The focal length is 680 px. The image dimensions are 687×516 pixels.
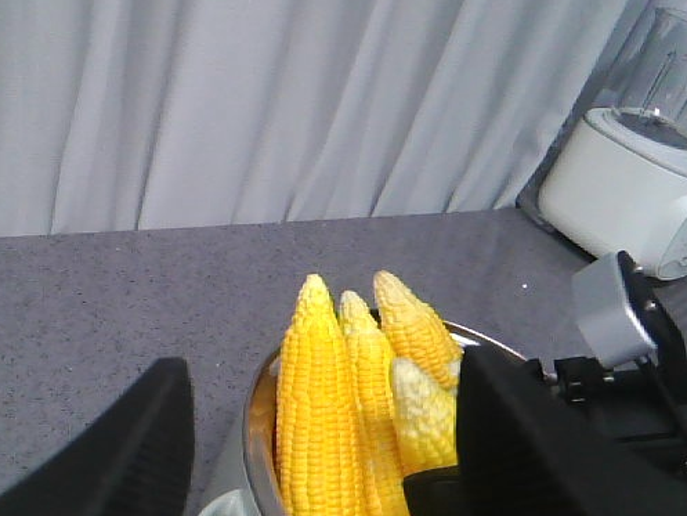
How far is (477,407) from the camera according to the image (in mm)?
109

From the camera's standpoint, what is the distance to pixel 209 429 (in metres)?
0.519

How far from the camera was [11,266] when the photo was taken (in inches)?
23.56

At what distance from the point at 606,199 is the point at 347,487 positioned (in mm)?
664

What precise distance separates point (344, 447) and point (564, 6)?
64.2cm

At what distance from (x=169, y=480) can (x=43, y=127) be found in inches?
22.01

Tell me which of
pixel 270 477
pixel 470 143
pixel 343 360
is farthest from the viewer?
pixel 470 143

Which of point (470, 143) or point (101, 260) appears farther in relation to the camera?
point (470, 143)

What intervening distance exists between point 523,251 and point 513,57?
255 mm

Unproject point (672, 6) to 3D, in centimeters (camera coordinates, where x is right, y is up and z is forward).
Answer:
(41.9, 32.2, 87.9)

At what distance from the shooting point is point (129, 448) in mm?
85

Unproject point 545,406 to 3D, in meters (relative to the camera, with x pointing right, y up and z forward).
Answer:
(0.027, -0.020, 0.096)

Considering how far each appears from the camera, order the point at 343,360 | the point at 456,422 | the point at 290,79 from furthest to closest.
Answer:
the point at 290,79 > the point at 343,360 > the point at 456,422

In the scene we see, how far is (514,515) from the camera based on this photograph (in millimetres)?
96

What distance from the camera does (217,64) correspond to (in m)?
0.621

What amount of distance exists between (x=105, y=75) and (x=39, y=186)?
0.131 meters

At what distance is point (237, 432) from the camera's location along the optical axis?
1.187 feet

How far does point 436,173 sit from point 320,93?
9.65 inches

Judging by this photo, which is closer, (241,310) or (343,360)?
(343,360)

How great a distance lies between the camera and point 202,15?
59.1 centimetres

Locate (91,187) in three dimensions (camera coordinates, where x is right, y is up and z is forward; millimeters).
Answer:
(-237, 66, 635)

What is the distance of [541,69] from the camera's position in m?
0.855
